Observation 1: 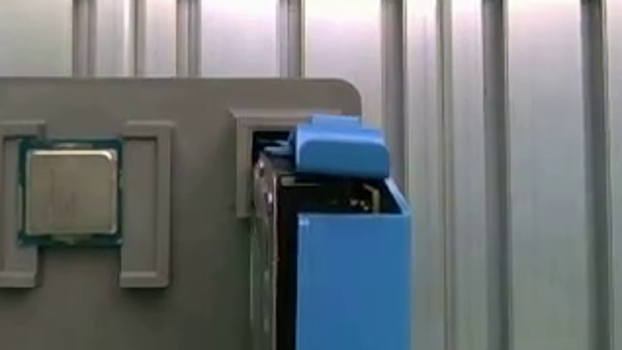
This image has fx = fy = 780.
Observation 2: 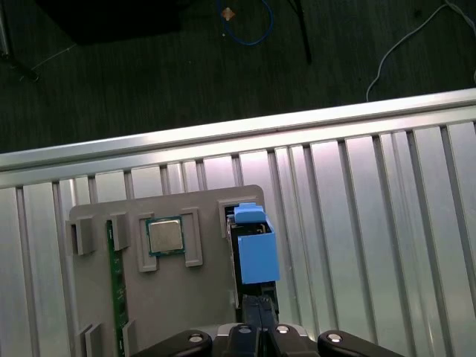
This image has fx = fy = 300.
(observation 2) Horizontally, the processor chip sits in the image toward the left.
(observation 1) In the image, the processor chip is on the left.
